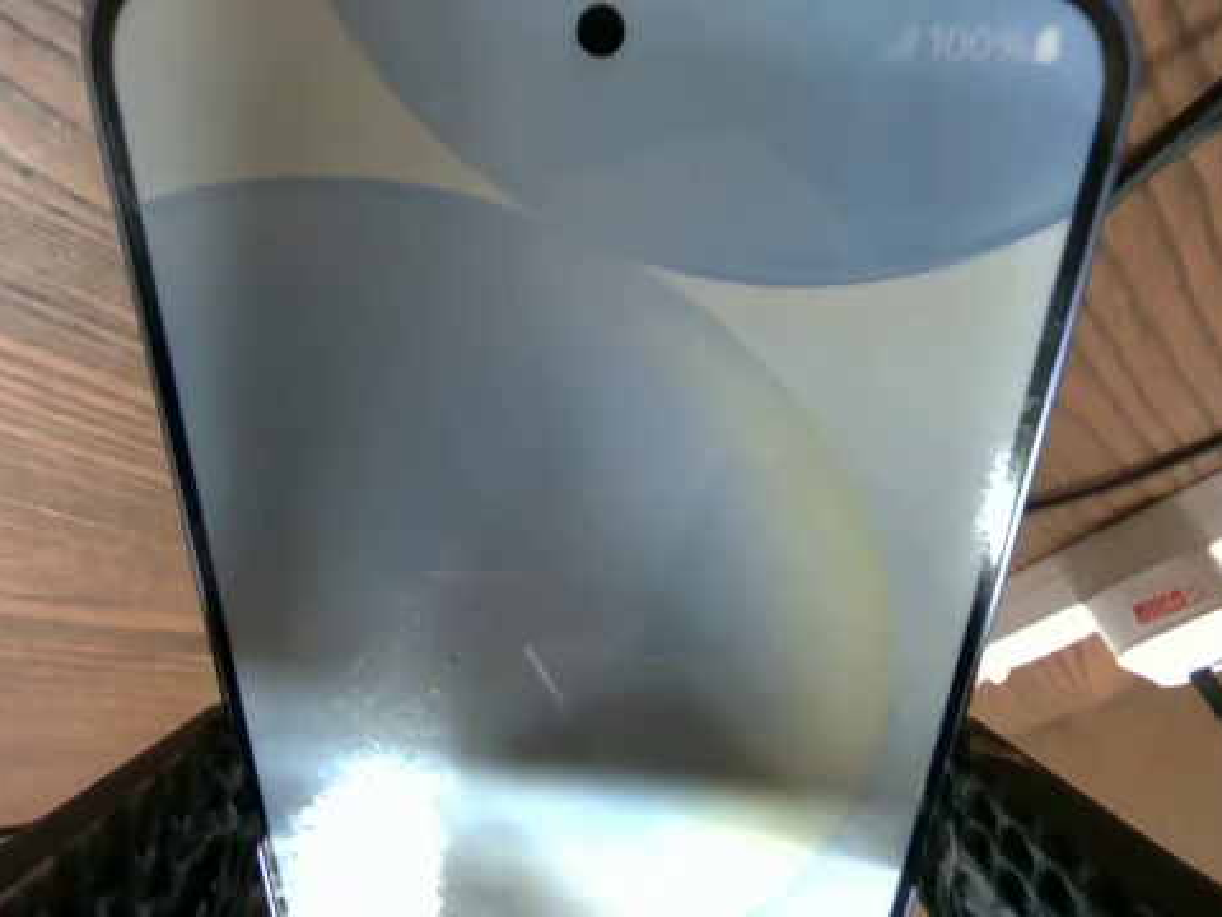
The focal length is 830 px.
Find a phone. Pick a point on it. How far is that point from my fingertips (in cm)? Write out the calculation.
Where the fingertips would meet: pixel (597, 752), depth ≈ 9.5 cm
Phone: pixel (607, 271), depth ≈ 6.5 cm
Forward = object depth - fingertip depth = 6.5 - 9.5 = -3.0 cm
Right of the fingertips ≈ 0.1 cm
Down from the fingertips ≈ -4.9 cm
Distance = sqrt(forward^2 + right^2 + down^2) = sqrt((-3.0)^2 + 0.1^2 + (-4.9)^2) = 5.7 cm
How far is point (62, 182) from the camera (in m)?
0.120
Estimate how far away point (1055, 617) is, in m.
0.341
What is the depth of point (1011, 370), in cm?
6.7
